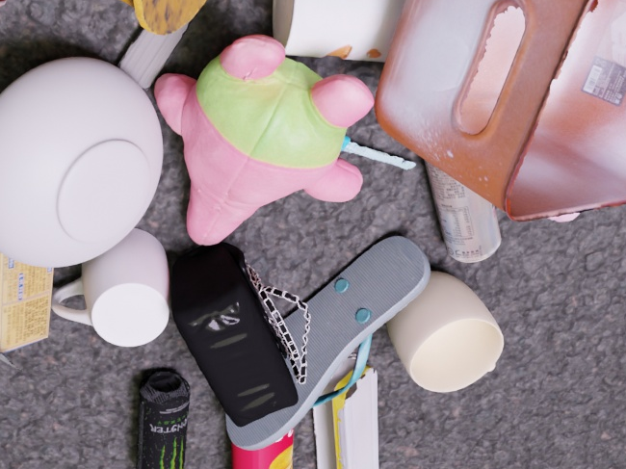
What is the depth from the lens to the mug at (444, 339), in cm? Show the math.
Edge pixels: (410, 303), (483, 376)
Real span across the line of sight ≈ 10.4 cm
Span in the image = √((483 − 410)² + (376 − 303)²) = 103 px
Focal length ≈ 880 px
Distance = focal length × real span ÷ span in the image = 880 × 10.4 ÷ 103 = 88.9 cm
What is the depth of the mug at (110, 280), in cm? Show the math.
Edge pixels: (133, 229), (133, 347)
Real span across the line of sight ≈ 10.7 cm
Span in the image = 347 − 229 = 118 px
Distance = focal length × real span ÷ span in the image = 880 × 10.7 ÷ 118 = 79.8 cm
